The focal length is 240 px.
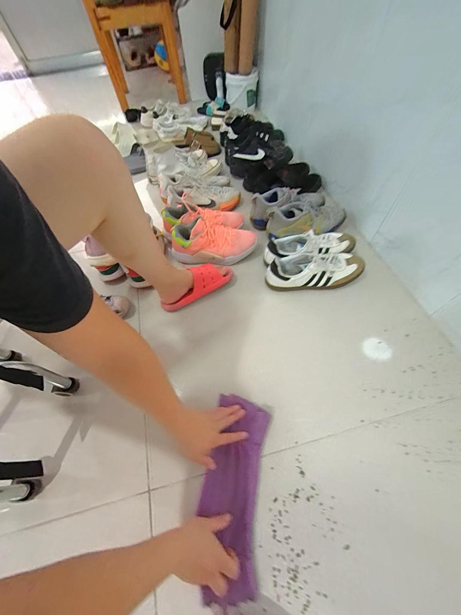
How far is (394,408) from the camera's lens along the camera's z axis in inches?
22.35

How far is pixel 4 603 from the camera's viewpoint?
0.621 feet

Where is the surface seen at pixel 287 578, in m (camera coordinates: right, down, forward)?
(0.104, 0.493, 0.434)

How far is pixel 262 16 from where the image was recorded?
147.8 centimetres

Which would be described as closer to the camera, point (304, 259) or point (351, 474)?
point (351, 474)

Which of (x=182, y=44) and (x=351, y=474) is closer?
(x=351, y=474)

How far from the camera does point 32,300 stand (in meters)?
0.21

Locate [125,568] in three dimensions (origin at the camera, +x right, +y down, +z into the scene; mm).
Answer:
(-126, 314, 287)

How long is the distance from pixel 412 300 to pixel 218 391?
2.059 ft

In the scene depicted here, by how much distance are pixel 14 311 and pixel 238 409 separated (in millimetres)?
483

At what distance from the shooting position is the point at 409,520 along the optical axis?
1.496 ft

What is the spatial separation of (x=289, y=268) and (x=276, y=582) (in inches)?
28.76

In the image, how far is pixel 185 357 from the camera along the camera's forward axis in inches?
26.77

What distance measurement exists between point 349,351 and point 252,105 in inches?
69.61

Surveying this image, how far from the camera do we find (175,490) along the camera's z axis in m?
0.51

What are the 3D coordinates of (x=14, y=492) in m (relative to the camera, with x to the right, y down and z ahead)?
(-0.415, 0.355, 0.459)

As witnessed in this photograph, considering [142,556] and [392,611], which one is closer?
[142,556]

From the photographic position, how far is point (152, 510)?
0.49m

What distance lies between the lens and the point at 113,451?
1.828 ft

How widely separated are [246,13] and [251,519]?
263.1 cm

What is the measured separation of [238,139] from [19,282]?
1401mm

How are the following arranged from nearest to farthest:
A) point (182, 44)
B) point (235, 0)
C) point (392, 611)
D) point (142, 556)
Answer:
point (142, 556), point (392, 611), point (235, 0), point (182, 44)

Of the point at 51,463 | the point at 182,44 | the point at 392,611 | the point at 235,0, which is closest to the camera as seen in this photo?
the point at 392,611
